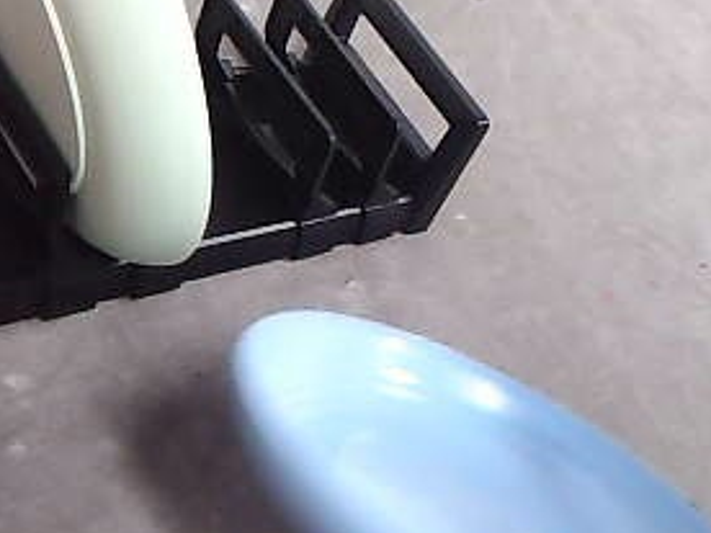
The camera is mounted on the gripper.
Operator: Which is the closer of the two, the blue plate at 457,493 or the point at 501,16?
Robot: The blue plate at 457,493.
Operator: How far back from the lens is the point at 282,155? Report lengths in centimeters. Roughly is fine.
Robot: 60 cm.
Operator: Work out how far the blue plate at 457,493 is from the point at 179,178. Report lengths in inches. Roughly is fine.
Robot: 6 in.
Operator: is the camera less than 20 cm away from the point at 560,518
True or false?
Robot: False.
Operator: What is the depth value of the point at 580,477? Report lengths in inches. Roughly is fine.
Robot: 18 in.
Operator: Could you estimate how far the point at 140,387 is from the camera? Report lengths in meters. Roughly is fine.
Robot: 0.49 m.
